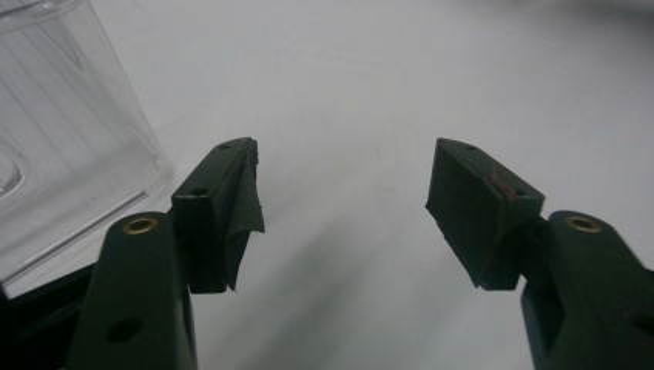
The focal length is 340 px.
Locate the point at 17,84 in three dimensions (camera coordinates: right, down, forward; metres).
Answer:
(-0.143, -0.047, 0.153)

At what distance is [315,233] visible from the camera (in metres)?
0.136

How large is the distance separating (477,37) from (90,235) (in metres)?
0.234

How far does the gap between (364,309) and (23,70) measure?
190mm

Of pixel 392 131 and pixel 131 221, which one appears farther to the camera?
pixel 392 131

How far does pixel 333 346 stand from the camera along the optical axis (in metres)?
0.117

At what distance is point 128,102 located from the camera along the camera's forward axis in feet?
0.513

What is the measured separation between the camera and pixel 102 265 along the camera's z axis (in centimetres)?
6.0

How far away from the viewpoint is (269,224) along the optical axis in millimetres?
136

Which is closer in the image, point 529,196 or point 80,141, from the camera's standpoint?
point 529,196

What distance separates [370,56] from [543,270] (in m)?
0.155

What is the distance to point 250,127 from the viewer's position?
0.158 metres

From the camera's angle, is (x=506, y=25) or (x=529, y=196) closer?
(x=529, y=196)

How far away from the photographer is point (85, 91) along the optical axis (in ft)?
0.512

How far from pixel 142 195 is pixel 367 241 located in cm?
9.3

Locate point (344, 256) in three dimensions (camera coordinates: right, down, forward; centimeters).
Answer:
(0.7, 2.8, 13.3)

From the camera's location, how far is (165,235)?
0.224ft
